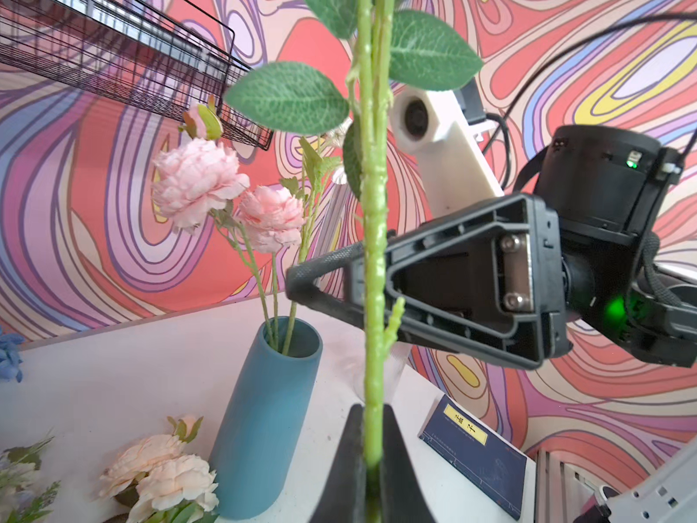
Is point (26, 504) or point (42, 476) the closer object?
point (26, 504)

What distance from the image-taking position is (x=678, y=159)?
167 millimetres

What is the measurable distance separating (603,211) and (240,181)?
25.9 centimetres

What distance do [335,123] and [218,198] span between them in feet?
0.54

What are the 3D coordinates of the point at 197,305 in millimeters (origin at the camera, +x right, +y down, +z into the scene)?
(-343, 94, 700)

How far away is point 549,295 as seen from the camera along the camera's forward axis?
121 millimetres

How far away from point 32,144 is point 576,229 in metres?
0.62

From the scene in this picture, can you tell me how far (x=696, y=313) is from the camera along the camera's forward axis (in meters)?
0.17

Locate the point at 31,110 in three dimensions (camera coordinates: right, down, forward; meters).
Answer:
(-0.404, -0.180, 0.403)

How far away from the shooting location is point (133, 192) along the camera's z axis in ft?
1.71

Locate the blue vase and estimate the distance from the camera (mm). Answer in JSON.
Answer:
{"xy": [265, 416], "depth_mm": 308}

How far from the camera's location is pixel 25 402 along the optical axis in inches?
15.80

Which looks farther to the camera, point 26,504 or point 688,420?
point 688,420

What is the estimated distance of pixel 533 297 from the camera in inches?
4.52

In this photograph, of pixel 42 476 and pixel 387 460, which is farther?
pixel 42 476

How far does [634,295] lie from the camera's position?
0.17 m

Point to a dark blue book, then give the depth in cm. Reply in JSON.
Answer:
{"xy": [473, 456], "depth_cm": 53.0}

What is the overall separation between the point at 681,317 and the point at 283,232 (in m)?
0.32

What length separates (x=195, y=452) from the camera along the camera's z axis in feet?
1.33
